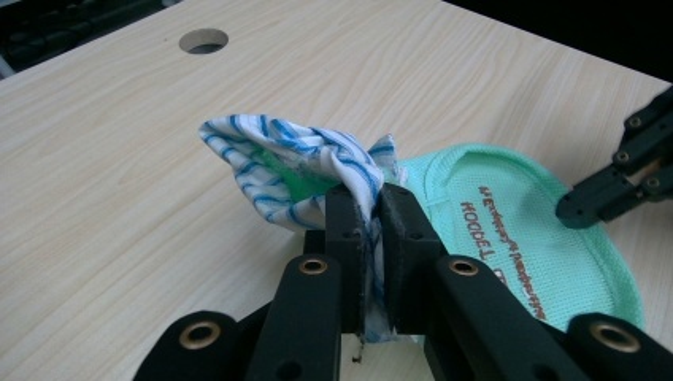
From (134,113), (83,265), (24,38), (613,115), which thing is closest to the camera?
(83,265)

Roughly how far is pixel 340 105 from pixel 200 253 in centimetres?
16.9

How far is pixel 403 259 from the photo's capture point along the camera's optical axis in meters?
0.075

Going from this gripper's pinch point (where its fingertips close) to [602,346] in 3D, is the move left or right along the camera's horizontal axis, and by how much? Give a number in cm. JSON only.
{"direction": "right", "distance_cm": 3.1}

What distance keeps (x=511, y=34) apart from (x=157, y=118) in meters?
0.379

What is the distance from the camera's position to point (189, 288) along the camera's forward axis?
0.665 feet

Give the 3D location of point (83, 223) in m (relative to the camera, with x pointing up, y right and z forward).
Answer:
(-0.021, -0.167, 0.225)

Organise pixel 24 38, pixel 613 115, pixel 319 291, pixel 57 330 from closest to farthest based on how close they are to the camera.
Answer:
pixel 319 291
pixel 57 330
pixel 613 115
pixel 24 38

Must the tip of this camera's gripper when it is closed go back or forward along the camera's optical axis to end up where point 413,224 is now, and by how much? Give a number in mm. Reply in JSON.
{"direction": "back", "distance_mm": 33}

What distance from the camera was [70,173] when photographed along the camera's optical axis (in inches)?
9.77

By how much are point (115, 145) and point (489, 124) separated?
0.307m

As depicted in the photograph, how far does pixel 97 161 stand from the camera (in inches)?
10.07

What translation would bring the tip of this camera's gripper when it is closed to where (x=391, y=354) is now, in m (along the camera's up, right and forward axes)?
(-0.082, 0.020, 0.073)

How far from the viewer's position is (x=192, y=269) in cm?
20.9

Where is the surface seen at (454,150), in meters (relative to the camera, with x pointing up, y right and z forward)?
(0.032, 0.092, 0.268)

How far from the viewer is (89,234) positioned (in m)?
0.220

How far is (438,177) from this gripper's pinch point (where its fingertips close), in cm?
16.1

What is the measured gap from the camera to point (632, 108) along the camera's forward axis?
0.319m

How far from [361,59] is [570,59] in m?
0.224

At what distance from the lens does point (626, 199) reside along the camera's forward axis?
0.644ft

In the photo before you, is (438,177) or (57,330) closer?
(57,330)

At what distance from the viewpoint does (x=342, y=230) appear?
7.9cm

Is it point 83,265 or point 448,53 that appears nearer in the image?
point 83,265

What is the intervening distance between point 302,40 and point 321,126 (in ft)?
0.425

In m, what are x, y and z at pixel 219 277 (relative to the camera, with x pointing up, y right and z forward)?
(-0.052, -0.070, 0.207)

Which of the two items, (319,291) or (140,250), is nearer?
(319,291)

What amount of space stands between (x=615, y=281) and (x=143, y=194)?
316 millimetres
